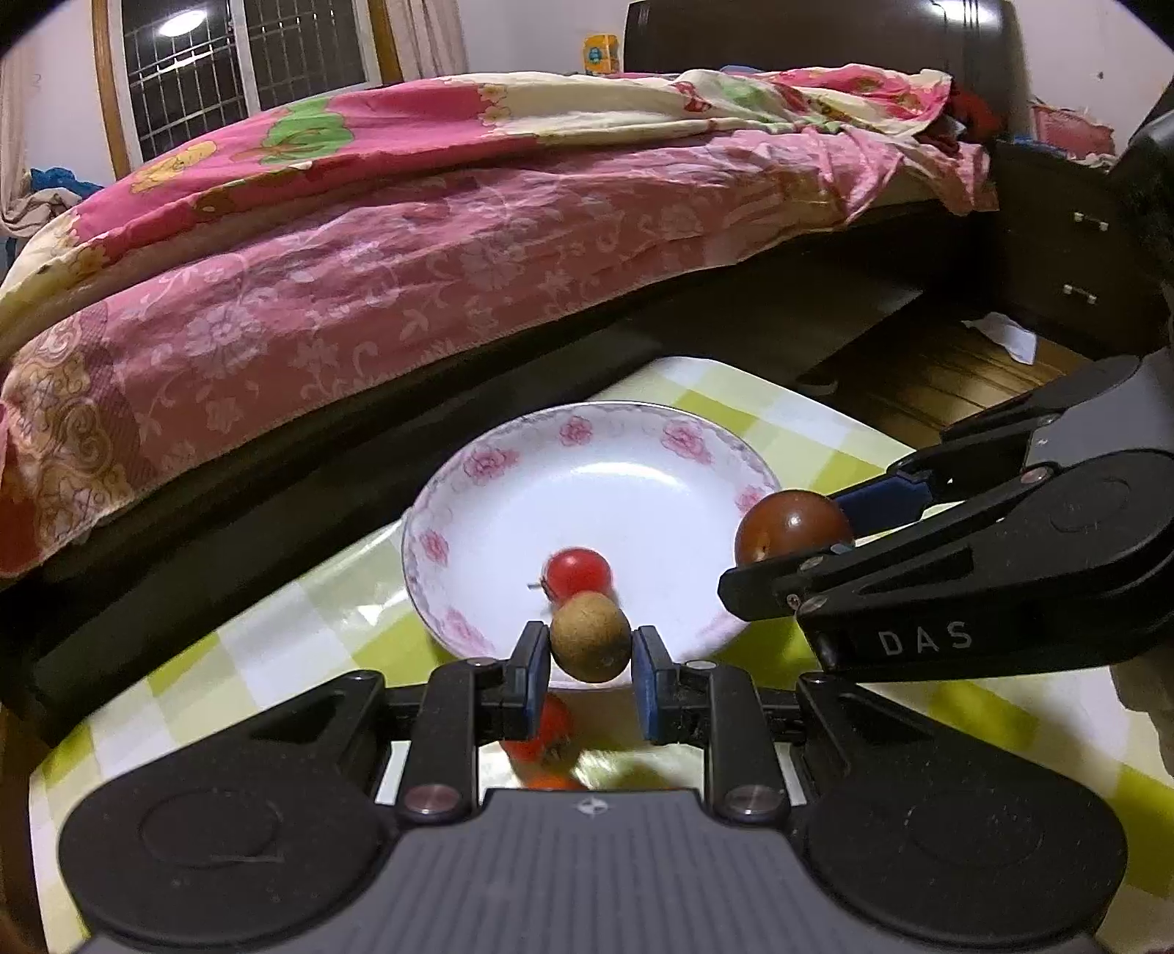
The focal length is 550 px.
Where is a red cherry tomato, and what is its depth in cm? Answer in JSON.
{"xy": [572, 571], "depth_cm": 23.1}
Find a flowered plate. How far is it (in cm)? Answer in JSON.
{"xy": [646, 485], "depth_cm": 29.5}
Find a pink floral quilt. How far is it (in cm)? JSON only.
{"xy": [299, 256], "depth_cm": 24.1}
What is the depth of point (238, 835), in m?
0.045
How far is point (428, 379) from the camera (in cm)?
31.2
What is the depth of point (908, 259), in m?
0.686
